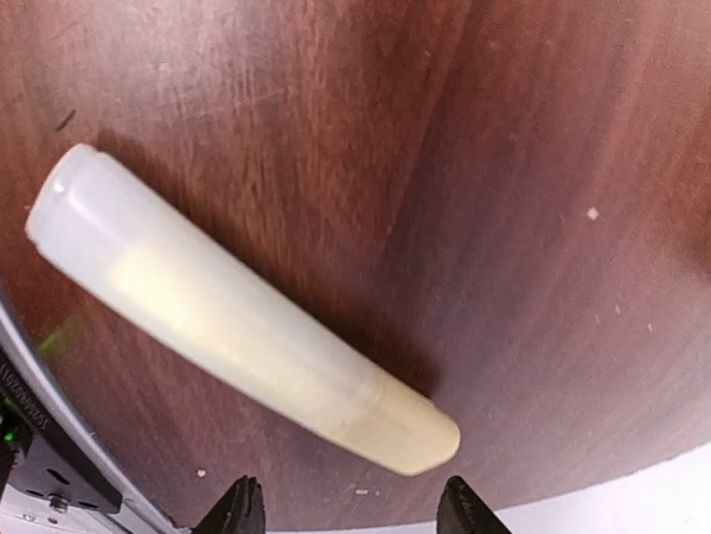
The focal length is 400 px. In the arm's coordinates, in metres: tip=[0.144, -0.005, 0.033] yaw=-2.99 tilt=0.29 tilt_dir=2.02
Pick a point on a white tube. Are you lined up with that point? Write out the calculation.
White tube: pixel (98, 224)
Going straight down, the gripper lands at: (345, 455)
Gap right in the picture ~ -0.039 m
Gap up in the picture ~ 0.072 m
Picture right, in the arm's axes = (cos(yaw), sin(yaw)) = (cos(-2.99), sin(-2.99)) = (-0.989, -0.151)
Picture up, in the arm's axes = (-sin(yaw), cos(yaw)) = (0.151, -0.989)
Move = gap right * picture right + gap up * picture up = -0.039 * (-0.989, -0.151) + 0.072 * (0.151, -0.989) = (0.049, -0.065) m
Goal = tip + move = (0.144, -0.005) + (0.049, -0.065) = (0.193, -0.070) m
Distance to move = sqrt(0.049**2 + (-0.065)**2) = 0.081 m
Lined up (within 0.02 m)? 0.081 >= 0.02, so no
